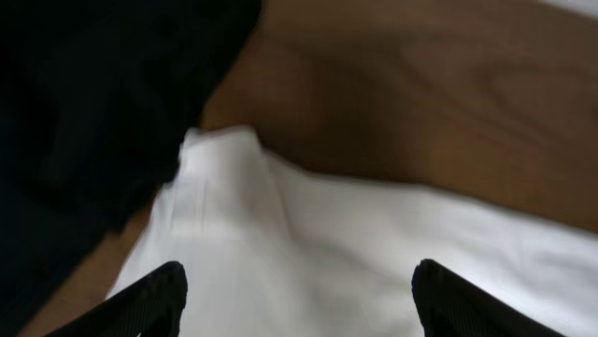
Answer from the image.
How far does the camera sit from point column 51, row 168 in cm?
17.9
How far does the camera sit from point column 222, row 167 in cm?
22.2
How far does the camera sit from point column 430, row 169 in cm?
23.5
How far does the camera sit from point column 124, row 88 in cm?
19.3
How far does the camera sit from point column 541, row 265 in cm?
22.5
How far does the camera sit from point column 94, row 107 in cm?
18.7
